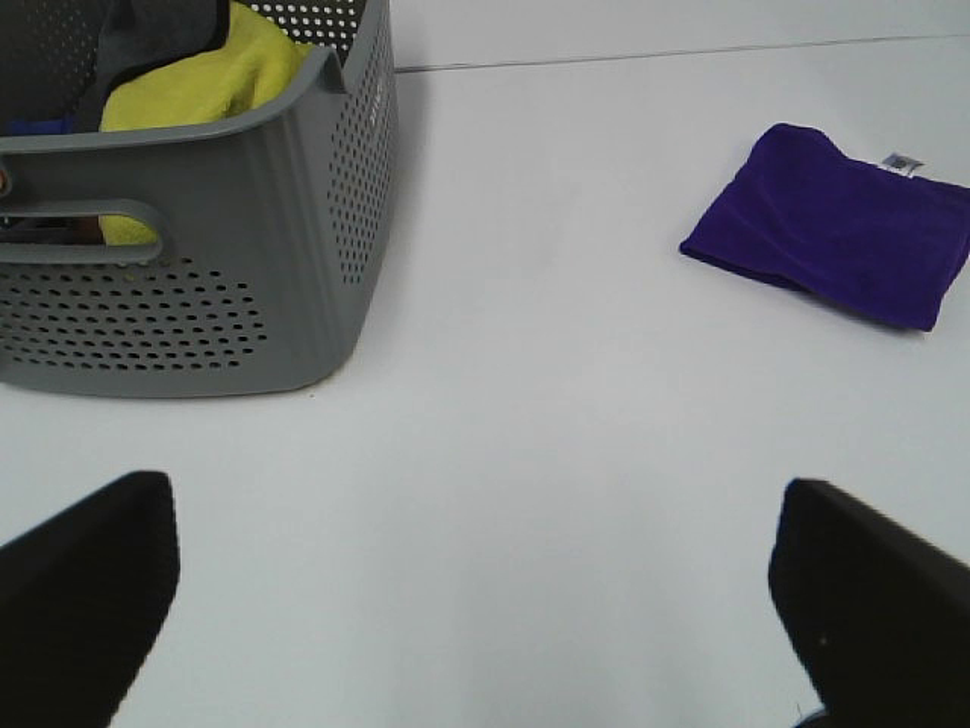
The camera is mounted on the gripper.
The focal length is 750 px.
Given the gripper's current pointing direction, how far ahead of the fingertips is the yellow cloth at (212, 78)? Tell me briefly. The yellow cloth at (212, 78): 35.6 cm.
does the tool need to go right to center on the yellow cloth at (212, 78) no
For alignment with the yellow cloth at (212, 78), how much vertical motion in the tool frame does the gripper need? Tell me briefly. Estimate: 5.4 cm up.
